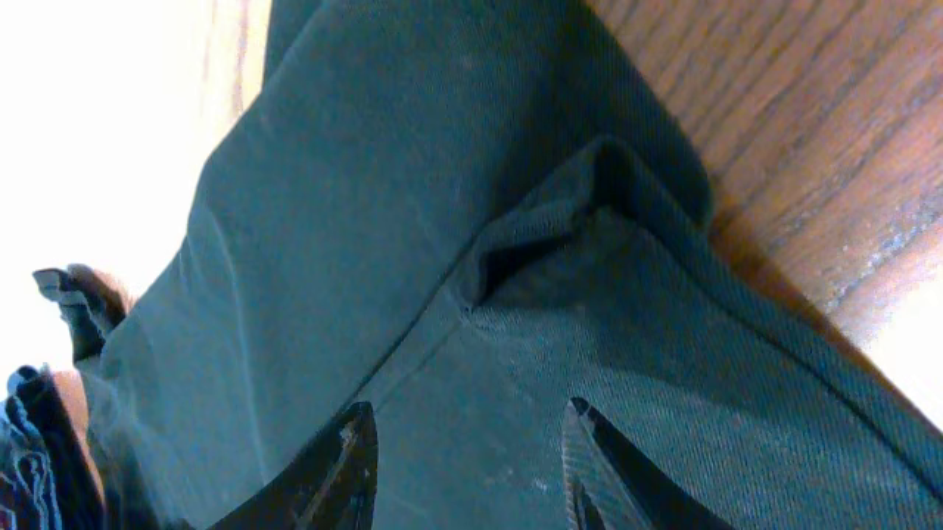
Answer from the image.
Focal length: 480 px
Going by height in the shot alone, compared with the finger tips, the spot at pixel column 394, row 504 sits lower.
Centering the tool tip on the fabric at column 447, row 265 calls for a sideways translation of 0.6 cm to the left.
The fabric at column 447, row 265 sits 14.7 cm from the camera.
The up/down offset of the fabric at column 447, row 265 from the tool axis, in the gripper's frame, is 0.9 cm up.
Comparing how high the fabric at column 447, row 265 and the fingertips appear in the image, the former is higher.
